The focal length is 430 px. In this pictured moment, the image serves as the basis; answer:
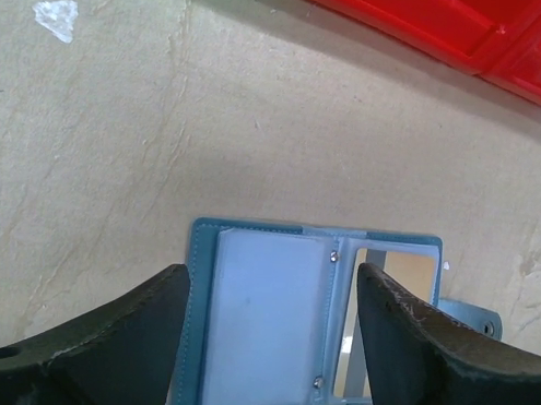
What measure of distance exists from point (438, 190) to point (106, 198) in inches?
7.63

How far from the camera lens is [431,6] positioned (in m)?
0.20

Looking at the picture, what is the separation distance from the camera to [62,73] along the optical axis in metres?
0.18

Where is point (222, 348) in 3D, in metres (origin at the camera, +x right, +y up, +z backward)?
(-0.024, -0.073, -0.212)

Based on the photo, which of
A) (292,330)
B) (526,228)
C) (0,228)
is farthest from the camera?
(526,228)

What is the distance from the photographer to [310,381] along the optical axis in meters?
0.24

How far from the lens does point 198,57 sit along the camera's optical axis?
0.667 ft

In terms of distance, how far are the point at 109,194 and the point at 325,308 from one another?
12.5 cm

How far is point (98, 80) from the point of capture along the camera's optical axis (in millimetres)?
188

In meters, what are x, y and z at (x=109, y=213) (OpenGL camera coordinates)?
(-0.072, -0.005, -0.194)

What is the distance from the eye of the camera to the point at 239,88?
212 mm

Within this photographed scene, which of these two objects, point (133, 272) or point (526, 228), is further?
point (526, 228)

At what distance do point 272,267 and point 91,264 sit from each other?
8.5cm

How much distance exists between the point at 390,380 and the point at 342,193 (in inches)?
5.89

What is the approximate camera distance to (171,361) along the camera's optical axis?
0.403 ft

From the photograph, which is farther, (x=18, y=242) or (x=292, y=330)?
(x=292, y=330)

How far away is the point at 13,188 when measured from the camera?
180mm

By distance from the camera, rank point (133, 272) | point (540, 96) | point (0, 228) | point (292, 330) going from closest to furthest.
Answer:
point (0, 228)
point (133, 272)
point (292, 330)
point (540, 96)

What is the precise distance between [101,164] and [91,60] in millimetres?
45

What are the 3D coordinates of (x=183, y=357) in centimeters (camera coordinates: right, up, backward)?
(-4.3, -7.6, -20.9)

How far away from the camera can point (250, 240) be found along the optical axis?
0.21 metres

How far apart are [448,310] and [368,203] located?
9.3 cm
